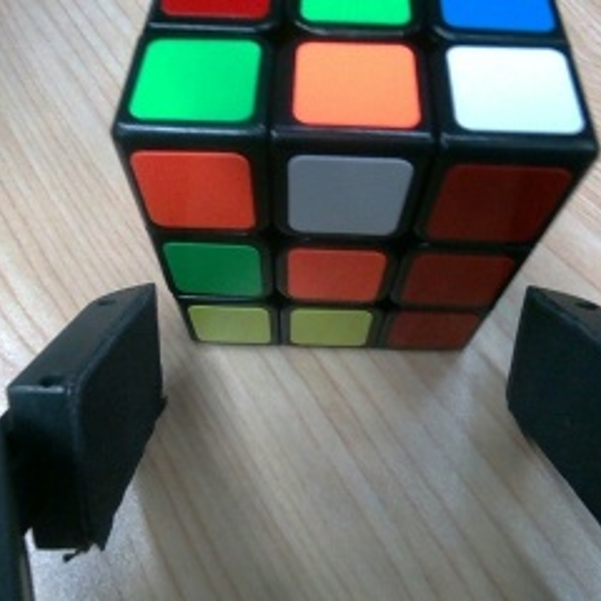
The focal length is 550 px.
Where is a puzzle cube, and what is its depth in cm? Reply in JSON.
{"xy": [354, 176], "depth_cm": 5.9}
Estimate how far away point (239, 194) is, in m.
0.063
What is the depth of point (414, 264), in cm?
7.3
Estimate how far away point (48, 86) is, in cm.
14.7
